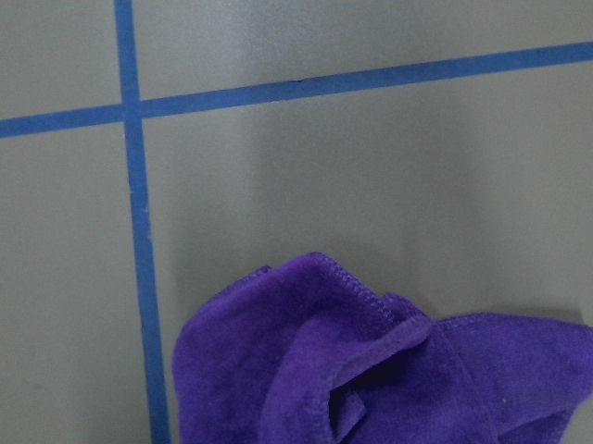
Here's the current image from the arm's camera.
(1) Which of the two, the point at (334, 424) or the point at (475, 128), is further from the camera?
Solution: point at (475, 128)
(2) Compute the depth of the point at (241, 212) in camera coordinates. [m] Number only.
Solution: 0.223
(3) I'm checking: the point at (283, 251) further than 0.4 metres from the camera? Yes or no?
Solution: no
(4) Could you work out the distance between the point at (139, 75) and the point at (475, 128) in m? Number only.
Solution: 0.179
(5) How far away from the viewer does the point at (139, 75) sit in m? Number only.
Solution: 0.228
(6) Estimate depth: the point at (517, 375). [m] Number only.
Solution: 0.201
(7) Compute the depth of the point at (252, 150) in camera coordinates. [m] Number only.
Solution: 0.224
